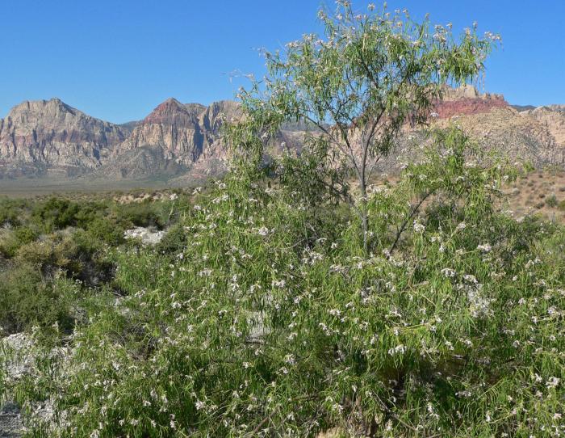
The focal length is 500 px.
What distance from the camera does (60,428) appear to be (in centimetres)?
592

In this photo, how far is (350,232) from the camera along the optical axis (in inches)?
255

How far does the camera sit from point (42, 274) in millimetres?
16438

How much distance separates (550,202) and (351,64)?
30.8 metres

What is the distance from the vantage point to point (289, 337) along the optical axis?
544 centimetres

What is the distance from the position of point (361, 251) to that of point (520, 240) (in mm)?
2824

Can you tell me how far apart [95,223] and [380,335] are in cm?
2247

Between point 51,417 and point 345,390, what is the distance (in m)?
3.80

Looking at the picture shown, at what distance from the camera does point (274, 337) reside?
579cm

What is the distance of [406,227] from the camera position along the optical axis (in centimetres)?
668

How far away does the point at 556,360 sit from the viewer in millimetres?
4785

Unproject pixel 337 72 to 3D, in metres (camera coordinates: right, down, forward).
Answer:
(0.70, -1.84, 6.31)

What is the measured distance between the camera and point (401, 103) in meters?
6.31

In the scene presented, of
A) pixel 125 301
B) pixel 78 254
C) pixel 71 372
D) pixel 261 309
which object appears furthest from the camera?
pixel 78 254

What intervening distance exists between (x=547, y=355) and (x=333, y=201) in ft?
12.7

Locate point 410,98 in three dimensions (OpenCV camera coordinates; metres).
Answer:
(1.65, -1.55, 6.49)

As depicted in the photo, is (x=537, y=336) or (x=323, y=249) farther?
(x=323, y=249)

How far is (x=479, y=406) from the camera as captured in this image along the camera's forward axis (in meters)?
5.21

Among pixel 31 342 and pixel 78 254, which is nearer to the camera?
pixel 31 342

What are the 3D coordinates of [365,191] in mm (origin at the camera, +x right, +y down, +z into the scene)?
(1112, -374, 6742)

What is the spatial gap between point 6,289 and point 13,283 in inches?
20.0

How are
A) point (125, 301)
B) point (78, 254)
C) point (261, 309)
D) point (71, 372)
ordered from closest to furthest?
point (261, 309), point (71, 372), point (125, 301), point (78, 254)

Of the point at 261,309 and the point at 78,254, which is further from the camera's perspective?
the point at 78,254
